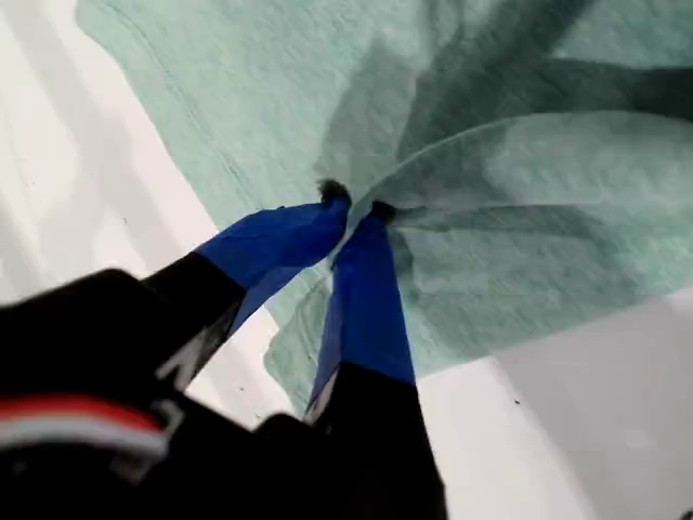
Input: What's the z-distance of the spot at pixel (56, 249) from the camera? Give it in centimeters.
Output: 37.0 centimeters
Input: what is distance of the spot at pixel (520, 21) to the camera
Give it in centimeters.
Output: 14.5 centimeters
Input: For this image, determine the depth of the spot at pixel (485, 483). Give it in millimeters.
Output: 213 millimeters
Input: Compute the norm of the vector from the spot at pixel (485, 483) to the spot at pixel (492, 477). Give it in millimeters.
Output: 5 millimeters
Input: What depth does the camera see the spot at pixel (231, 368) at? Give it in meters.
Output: 0.293 meters
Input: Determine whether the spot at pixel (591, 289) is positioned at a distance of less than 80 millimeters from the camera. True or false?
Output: false
